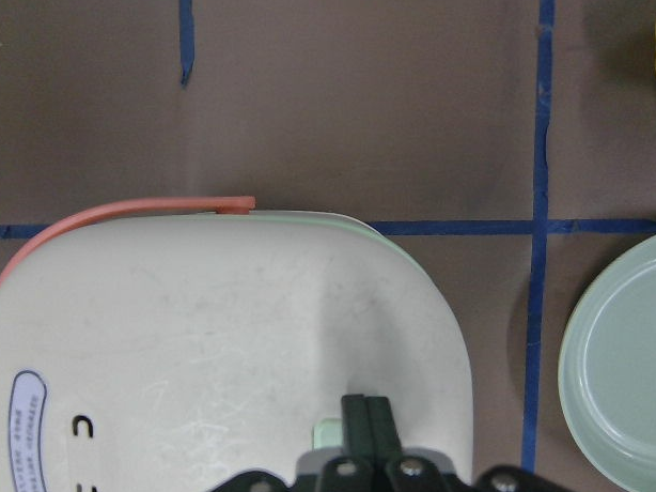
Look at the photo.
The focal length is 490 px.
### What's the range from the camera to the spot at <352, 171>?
0.347m

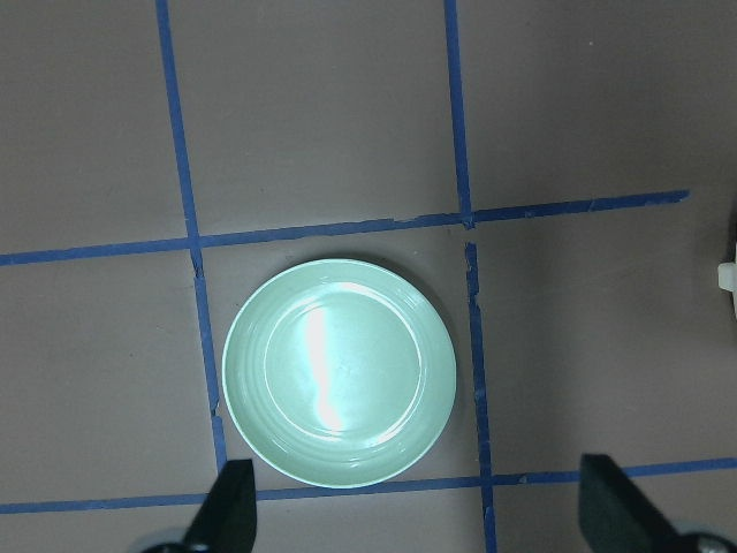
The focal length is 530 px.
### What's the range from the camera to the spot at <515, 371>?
0.479m

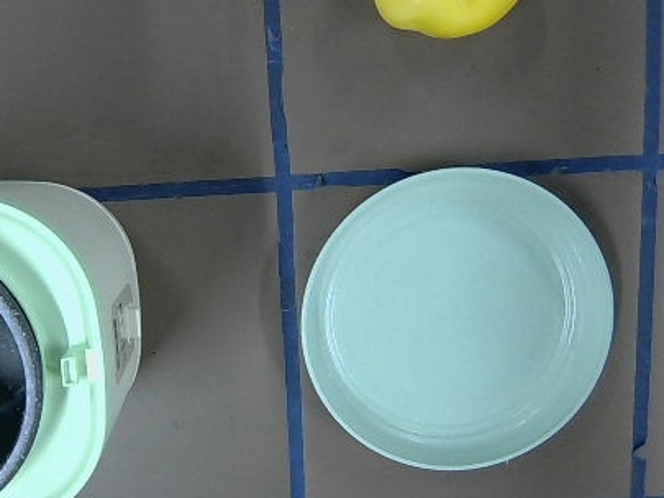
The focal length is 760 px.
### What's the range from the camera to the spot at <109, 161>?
0.484m

